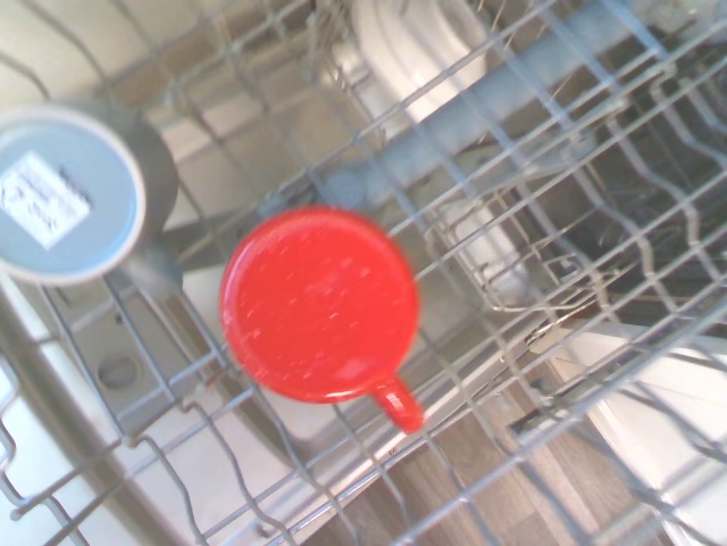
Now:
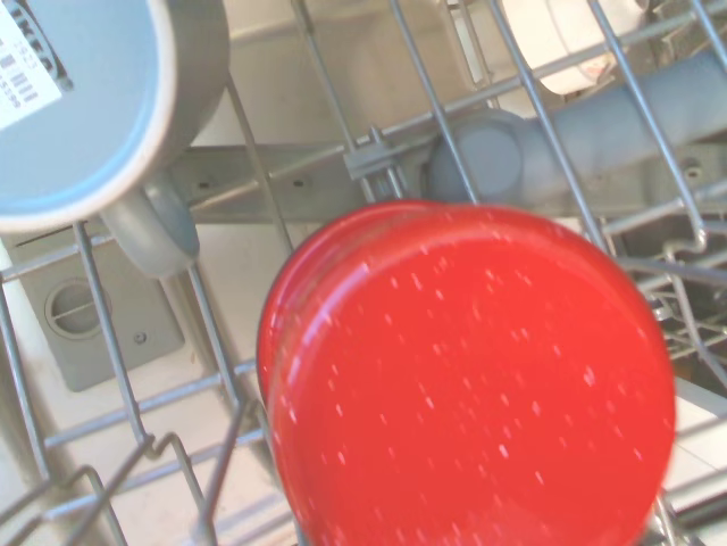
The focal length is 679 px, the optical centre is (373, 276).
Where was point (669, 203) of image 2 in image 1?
[452, 188]
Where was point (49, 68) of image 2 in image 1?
[81, 201]
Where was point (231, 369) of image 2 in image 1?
[218, 347]
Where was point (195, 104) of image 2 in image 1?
[159, 199]
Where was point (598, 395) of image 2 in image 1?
[368, 285]
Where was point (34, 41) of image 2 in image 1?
[72, 191]
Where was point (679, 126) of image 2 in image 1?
[453, 143]
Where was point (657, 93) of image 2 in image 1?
[434, 127]
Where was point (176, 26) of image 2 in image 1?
[139, 164]
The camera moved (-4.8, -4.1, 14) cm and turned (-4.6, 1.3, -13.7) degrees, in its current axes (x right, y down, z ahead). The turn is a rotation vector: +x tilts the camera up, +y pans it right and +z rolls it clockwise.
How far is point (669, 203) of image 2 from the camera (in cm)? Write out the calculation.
Match in image 1: (452, 188)
Lens distortion: small
With the camera's turn undone = (452, 188) rotated by (4.6, -1.3, 13.7) degrees = (463, 152)
Shift in x = 463 - 669 = -206 px
Pixels from centre = 463 - 373 = 90 px
Depth = (focal length · move right - pixels from centre · move ahead) / shift = (679 · (-4.8) - 90 · 14) / (-206) = (-3259.2 - 1260) / (-206) = -4519.2 / (-206) = 21.9 cm
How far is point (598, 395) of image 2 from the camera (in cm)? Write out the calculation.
Match in image 1: (368, 285)
Lens distortion: small
With the camera's turn undone = (368, 285) rotated by (4.6, -1.3, 13.7) degrees = (357, 228)
Shift in x = 357 - 598 = -241 px
Pixels from centre = 357 - 373 = -16 px
Depth = (focal length · move right - pixels from centre · move ahead) / shift = (679 · (-4.8) - (-16) · 14) / (-241) = (-3259.2 - (-224)) / (-241) = -3035.2 / (-241) = 12.6 cm
